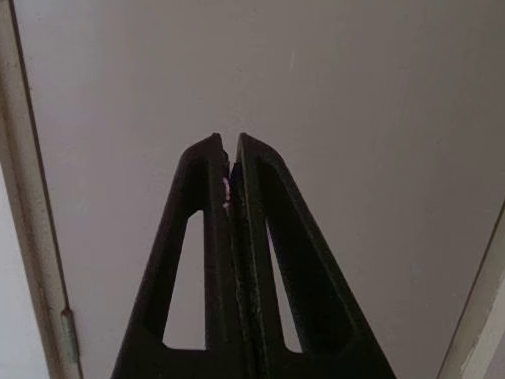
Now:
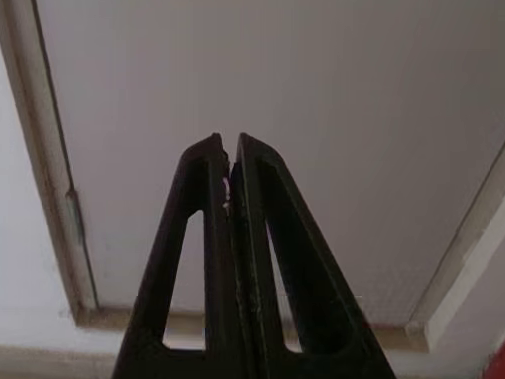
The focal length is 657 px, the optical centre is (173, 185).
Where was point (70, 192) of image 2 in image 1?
[65, 311]
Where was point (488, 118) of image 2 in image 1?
[467, 226]
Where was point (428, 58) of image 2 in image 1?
[404, 170]
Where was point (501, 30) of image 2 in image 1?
[469, 143]
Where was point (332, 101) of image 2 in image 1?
[317, 214]
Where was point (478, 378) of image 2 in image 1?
out of view
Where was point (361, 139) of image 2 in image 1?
[348, 250]
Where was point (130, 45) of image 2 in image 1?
[123, 165]
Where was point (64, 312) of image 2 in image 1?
out of view
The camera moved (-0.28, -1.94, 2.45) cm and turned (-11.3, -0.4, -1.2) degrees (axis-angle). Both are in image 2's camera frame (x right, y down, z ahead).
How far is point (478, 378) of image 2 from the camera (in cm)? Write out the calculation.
Same point in image 1: out of view, so can't triangulate
Depth by eye ≈ 109.7 cm
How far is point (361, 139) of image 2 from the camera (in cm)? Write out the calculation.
Same point in image 1: (348, 250)
Lens distortion: small
Without the rotation = (348, 250) rotated by (11.3, 0.4, 1.2) degrees = (353, 124)
Shift in y = 124 - 139 = -15 px
Pixels from centre = 124 - 185 = -61 px
Depth = (focal length × move down - pixels from centre × move ahead) / shift = (657 × (-1.94) - (-61) × 2.45) / (-15) = (-1274.58 - (-149.45)) / (-15) = -1125.13 / (-15) = 75.0 cm
